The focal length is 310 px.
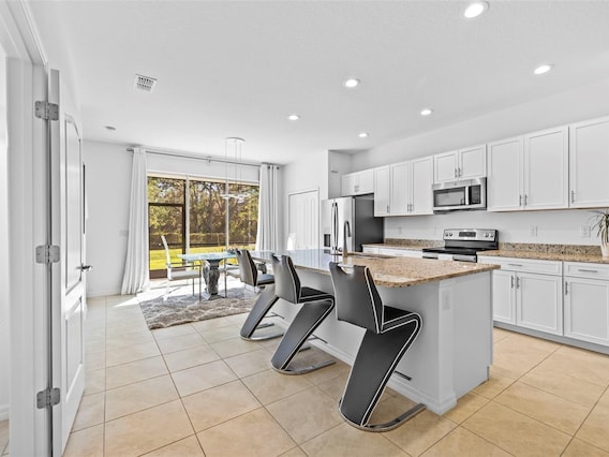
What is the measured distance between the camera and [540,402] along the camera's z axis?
2.04 meters

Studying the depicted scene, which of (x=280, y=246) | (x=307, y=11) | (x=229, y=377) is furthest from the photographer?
(x=280, y=246)

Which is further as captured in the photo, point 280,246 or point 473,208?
point 280,246

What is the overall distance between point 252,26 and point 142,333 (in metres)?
3.32

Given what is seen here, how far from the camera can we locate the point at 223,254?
16.8ft

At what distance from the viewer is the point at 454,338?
6.76ft

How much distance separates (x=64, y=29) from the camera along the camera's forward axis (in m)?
2.34

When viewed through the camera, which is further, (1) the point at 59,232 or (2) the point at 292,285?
(2) the point at 292,285

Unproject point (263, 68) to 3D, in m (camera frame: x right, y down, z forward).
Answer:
(-0.38, -1.50, 2.89)

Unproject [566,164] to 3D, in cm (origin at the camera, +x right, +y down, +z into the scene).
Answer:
(273, -66, 312)

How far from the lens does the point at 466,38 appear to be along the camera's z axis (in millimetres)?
2386

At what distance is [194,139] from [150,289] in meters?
2.83

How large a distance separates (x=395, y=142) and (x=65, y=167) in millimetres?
4824

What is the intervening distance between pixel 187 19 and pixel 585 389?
13.0 ft

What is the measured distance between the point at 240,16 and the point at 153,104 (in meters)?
2.08

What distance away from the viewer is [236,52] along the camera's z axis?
263 centimetres

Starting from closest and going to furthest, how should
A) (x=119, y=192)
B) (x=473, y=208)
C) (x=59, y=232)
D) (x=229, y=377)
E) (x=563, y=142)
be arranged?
(x=59, y=232)
(x=229, y=377)
(x=563, y=142)
(x=473, y=208)
(x=119, y=192)

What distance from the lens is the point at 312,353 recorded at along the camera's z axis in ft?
9.56

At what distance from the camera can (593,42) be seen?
7.95 feet

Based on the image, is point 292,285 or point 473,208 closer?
point 292,285

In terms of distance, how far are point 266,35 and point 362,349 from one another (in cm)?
246

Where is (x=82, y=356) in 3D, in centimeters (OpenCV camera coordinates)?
(-159, 92, 225)

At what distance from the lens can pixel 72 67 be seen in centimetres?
280
